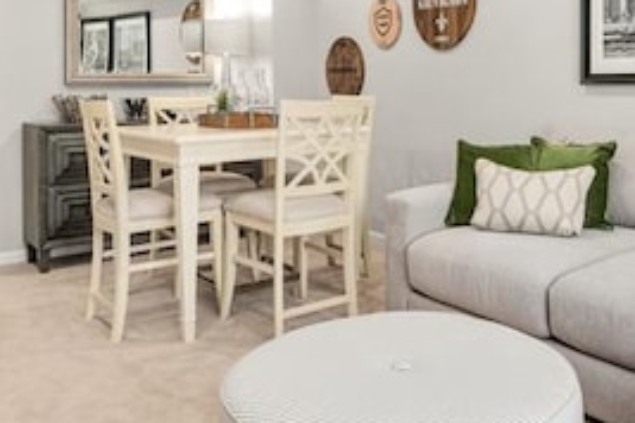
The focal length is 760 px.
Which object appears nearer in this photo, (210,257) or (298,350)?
(298,350)

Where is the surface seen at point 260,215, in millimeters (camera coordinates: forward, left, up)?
(3563, 236, -6)

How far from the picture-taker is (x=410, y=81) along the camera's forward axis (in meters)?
4.65

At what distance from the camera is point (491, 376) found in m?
1.70

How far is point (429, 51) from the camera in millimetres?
4473

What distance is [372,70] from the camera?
4988mm

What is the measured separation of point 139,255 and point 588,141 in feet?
9.54

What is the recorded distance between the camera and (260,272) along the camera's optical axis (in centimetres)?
414

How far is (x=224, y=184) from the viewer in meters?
4.23

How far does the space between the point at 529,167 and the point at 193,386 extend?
1.53m

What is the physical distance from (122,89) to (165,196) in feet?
6.18

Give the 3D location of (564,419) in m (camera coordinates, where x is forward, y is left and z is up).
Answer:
(1.56, -0.52, -0.44)

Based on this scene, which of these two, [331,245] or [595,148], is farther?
[331,245]

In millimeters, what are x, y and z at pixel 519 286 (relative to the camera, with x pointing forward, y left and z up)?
(2514, -688, -254)

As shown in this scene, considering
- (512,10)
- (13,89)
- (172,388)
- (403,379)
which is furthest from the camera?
(13,89)

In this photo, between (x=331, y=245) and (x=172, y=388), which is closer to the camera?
(x=172, y=388)

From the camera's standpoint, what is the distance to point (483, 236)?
9.54 ft

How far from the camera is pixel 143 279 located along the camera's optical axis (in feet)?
14.9

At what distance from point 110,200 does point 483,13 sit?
214 centimetres

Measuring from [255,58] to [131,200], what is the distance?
2296 millimetres

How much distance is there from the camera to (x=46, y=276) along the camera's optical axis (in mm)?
4751

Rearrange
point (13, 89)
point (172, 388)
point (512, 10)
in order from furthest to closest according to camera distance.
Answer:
point (13, 89), point (512, 10), point (172, 388)

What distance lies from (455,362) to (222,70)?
422 cm
